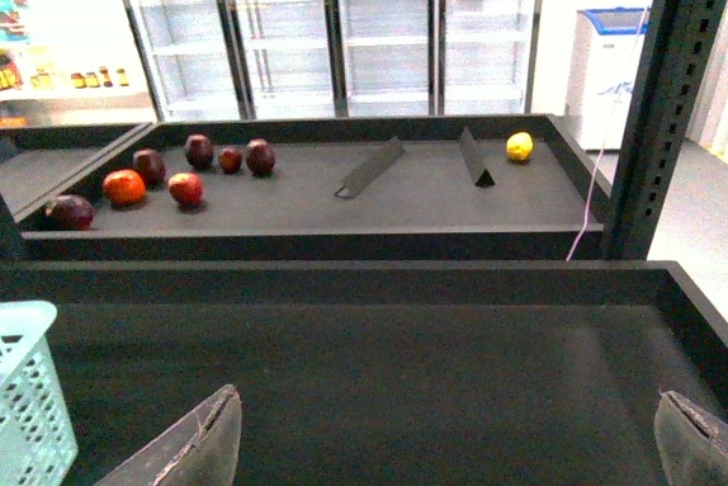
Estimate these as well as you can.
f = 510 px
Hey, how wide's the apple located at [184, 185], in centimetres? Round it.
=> To fit around the apple located at [184, 185], the fingers should spread 7 centimetres.
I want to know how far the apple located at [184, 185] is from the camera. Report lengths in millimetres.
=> The camera is separated from the apple located at [184, 185] by 1170 millimetres.
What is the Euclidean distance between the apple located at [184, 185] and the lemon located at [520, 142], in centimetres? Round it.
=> The real-world distance between the apple located at [184, 185] and the lemon located at [520, 142] is approximately 86 centimetres.
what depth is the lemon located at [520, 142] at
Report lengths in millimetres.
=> In this image, the depth of the lemon located at [520, 142] is roughly 1365 millimetres.
